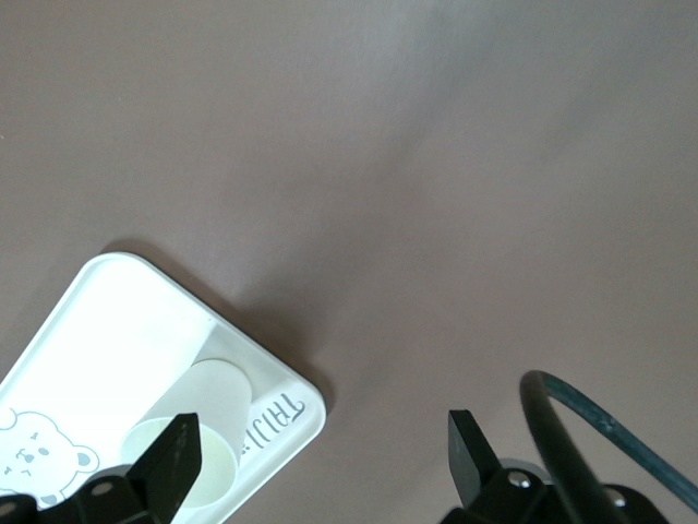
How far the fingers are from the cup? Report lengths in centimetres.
16.1
